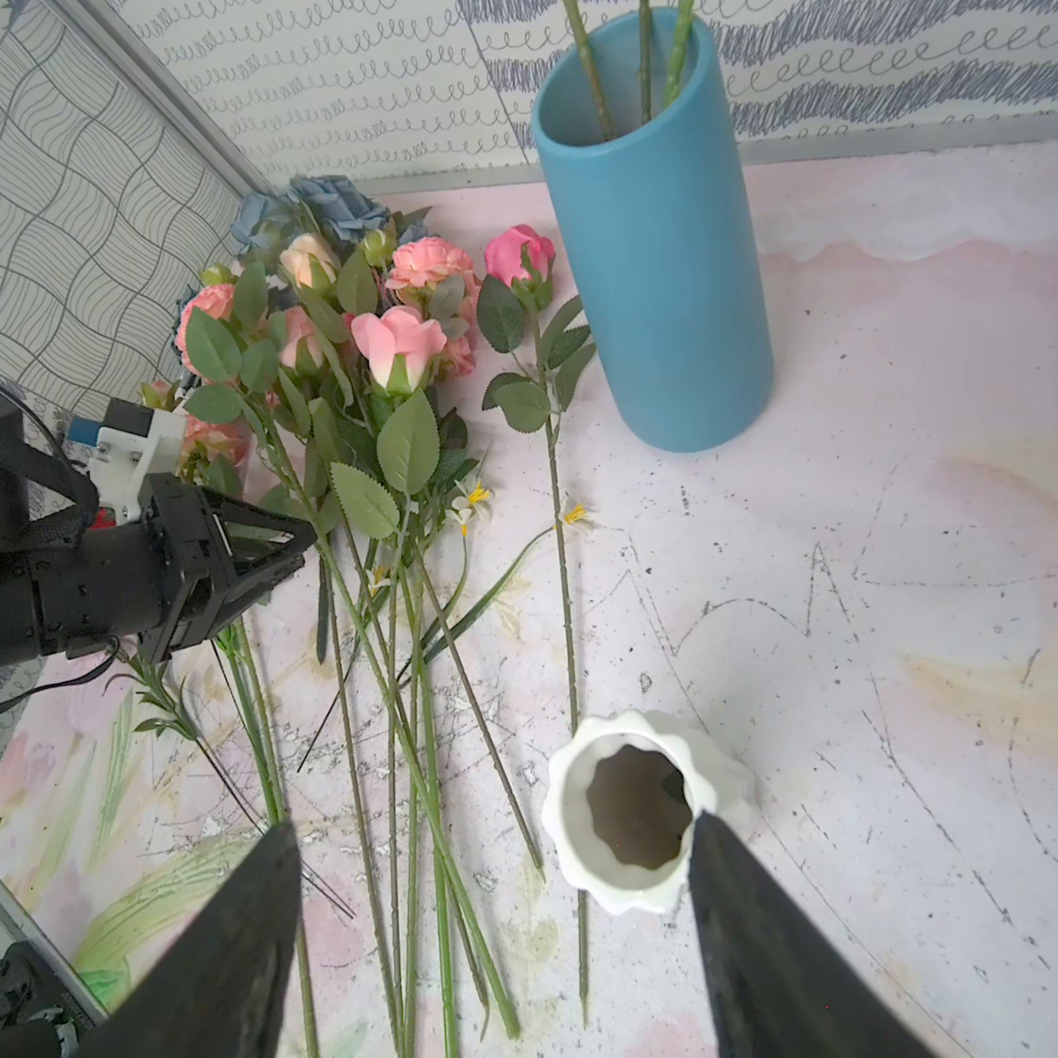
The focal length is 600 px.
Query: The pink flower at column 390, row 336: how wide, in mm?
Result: about 54 mm
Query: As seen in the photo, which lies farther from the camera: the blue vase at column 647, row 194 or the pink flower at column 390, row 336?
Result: the pink flower
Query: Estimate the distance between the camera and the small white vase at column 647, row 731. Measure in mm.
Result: about 182 mm
